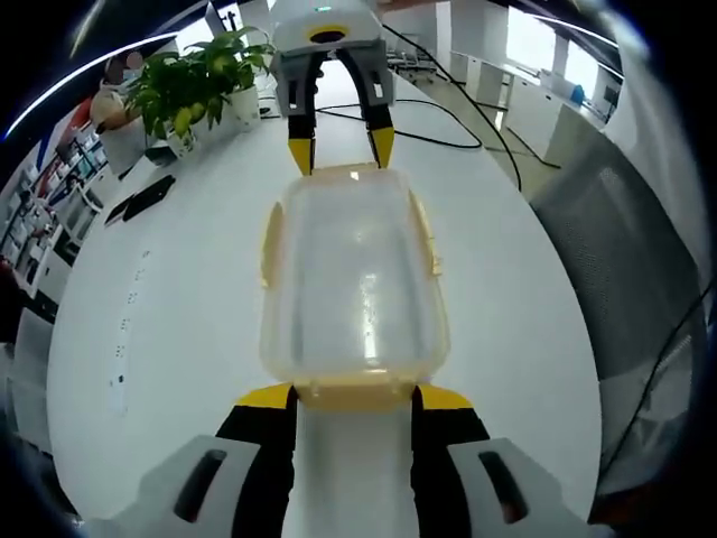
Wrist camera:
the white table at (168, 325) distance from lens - 8in
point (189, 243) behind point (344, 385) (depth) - 7in
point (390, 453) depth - 6in
